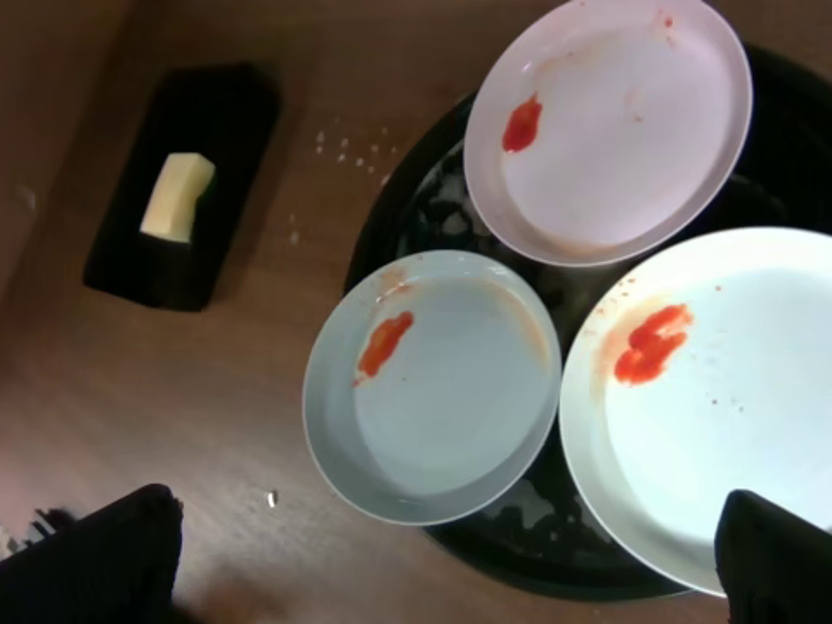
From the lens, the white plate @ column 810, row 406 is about 281 mm away.
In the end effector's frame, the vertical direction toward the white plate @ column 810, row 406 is down.
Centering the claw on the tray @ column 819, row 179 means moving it 208 mm right and 8 mm up.
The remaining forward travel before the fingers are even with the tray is 246 mm.
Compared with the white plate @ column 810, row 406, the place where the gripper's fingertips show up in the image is lower.
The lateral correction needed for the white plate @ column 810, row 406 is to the right.
